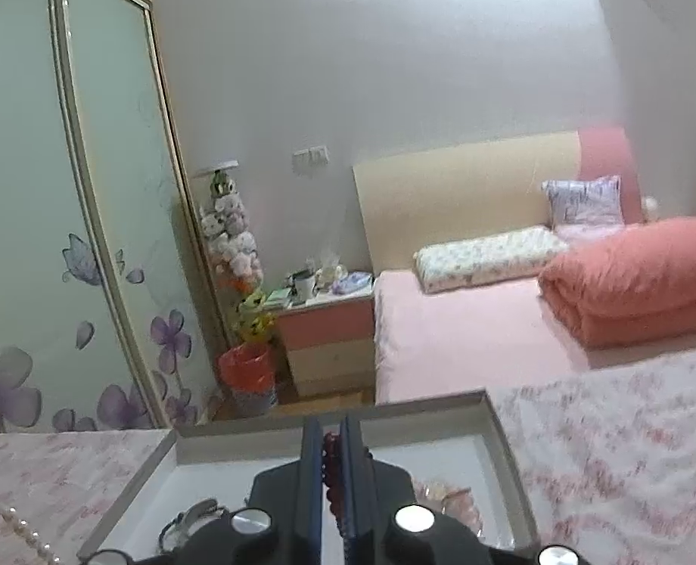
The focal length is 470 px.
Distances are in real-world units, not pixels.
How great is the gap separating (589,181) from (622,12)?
1078 mm

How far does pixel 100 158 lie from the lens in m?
1.592

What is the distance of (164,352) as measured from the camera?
1.839 m

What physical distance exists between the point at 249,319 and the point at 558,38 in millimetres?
2180

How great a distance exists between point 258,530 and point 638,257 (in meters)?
1.302

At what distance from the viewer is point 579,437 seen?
0.352 meters

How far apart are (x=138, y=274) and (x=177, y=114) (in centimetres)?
99.5

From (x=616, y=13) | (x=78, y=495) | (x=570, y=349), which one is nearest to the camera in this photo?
(x=78, y=495)

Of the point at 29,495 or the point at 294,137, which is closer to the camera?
the point at 29,495

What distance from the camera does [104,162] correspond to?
5.271 feet

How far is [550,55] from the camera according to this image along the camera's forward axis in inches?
80.75

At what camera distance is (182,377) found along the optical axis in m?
1.949

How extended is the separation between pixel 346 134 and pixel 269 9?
31.80 inches

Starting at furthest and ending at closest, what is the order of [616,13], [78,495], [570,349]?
[616,13] → [570,349] → [78,495]

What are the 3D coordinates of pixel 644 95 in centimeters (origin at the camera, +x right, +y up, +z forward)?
(163.6, 105.8, 203.4)

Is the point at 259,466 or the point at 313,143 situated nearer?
the point at 259,466

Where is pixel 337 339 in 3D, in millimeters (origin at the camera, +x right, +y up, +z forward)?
(-49, -256, 2098)

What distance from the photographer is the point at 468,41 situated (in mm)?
2078

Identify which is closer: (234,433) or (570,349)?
(234,433)

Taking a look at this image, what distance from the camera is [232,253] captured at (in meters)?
2.180

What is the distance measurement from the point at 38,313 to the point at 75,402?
30.6cm

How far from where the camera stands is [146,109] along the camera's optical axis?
2010mm

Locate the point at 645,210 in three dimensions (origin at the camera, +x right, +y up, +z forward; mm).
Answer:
(1564, 404, 2067)
